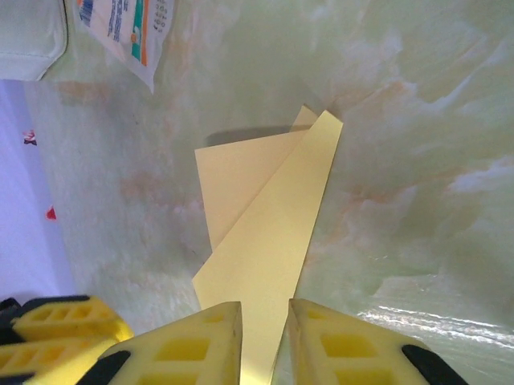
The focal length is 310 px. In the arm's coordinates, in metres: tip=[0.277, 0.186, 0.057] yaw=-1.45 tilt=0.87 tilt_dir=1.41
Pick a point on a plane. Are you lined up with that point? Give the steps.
Plane: pixel (268, 216)
Where the gripper would land if lowered straight down: (351, 267)
Error right in the image ≈ -0.042 m
Error up in the image ≈ 0.013 m
Image right, in the arm's axes = (cos(yaw), sin(yaw)) = (cos(-1.45), sin(-1.45)) = (0.121, -0.993)
Image up, in the arm's axes = (-sin(yaw), cos(yaw)) = (0.993, 0.121)
Move = error right × image right + error up × image up = -0.042 × (0.121, -0.993) + 0.013 × (0.993, 0.121) = (0.008, 0.043) m
Goal = tip + move = (0.277, 0.186) + (0.008, 0.043) = (0.285, 0.229) m
Length of the move = √(0.008² + 0.043²) = 0.044 m
Lined up (within 0.02 m)? 0.044 ≥ 0.02, so no
